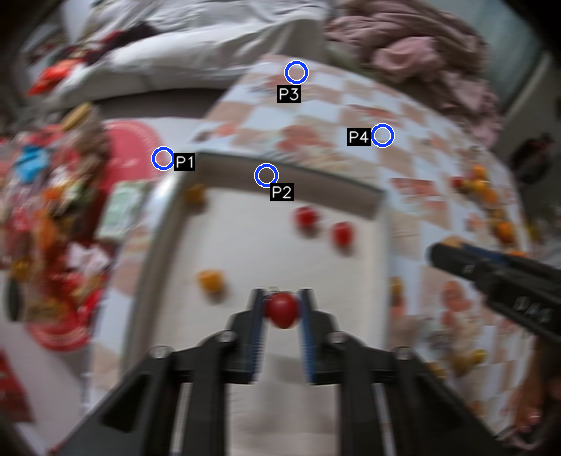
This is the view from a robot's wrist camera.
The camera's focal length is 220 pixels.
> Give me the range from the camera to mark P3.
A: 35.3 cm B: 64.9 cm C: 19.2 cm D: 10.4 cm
A
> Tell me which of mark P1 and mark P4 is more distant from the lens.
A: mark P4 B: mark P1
B
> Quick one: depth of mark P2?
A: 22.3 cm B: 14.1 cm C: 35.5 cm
A
